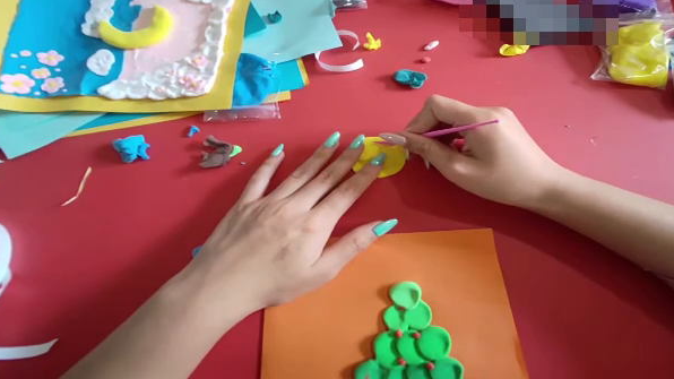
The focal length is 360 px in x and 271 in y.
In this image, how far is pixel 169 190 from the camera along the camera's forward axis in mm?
282

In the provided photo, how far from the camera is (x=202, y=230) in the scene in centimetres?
26.3

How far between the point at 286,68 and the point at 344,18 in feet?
0.302

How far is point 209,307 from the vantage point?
21.1 cm

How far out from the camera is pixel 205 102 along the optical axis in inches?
11.48

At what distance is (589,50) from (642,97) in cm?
6.7

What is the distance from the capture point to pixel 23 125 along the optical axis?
0.325m

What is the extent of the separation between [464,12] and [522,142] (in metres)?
0.219

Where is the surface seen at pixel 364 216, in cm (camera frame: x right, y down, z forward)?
(1.9, 2.3, 24.6)

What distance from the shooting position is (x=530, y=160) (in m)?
0.192

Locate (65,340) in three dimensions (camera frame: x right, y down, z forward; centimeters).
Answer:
(-16.3, 11.9, 25.6)

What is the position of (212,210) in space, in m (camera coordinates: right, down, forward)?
(-0.086, 0.018, 0.269)

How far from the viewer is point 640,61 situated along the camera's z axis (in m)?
0.243

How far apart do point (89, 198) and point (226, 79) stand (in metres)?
0.158

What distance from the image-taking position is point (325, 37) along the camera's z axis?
297 mm

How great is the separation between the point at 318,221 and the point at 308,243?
0.060ft

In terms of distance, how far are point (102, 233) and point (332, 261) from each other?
171 millimetres

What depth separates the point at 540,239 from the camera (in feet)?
0.752
